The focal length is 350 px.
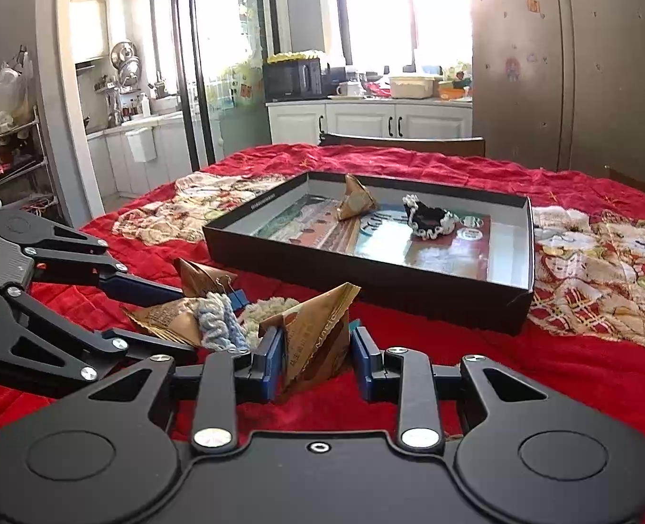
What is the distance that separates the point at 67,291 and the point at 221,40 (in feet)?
7.219

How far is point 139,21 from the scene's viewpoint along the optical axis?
9.659 feet

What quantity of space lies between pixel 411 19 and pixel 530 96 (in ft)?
4.000

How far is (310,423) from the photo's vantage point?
192mm

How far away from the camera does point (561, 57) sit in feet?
3.206

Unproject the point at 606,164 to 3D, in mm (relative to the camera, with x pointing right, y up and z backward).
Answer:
(1165, 383, -1059)

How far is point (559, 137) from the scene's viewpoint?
44.81 inches

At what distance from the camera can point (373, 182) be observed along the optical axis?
1.555ft

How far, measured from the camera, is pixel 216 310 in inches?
8.12

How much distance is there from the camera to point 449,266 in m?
0.323

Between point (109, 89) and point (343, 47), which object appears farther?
point (109, 89)

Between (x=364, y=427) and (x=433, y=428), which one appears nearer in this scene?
(x=433, y=428)

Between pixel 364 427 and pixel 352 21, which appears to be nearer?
pixel 364 427

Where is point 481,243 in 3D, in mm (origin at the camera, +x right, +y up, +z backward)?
(171, 19, -354)

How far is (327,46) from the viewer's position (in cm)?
216.4

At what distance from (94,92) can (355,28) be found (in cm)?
312.4

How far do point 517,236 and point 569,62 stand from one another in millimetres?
1232

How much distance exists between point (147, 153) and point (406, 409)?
10.512 feet

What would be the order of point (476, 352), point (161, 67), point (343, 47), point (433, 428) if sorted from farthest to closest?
point (161, 67) > point (343, 47) > point (476, 352) > point (433, 428)

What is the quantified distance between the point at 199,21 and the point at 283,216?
1.964 metres

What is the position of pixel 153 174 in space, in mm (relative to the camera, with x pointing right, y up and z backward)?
(-1525, 780, -2877)

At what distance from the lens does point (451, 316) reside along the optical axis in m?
0.257

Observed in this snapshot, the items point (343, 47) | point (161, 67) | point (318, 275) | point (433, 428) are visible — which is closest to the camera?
point (433, 428)
